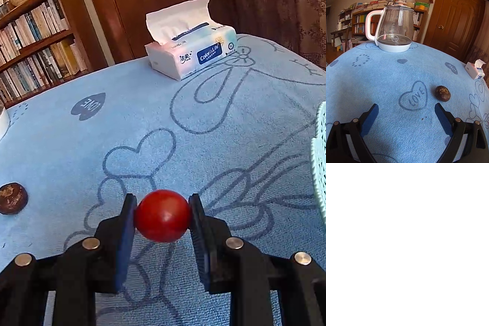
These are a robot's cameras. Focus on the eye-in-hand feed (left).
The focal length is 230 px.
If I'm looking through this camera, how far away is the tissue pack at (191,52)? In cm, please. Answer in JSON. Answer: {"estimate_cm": 29.4}
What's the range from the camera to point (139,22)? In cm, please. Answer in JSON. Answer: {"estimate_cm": 110.8}
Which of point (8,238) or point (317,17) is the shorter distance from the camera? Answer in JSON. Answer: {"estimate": "point (8,238)"}
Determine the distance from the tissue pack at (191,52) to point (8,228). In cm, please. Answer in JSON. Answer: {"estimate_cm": 32.5}
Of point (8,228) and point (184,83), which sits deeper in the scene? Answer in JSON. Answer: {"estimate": "point (184,83)"}
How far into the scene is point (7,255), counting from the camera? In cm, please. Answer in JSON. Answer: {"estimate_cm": 17.1}
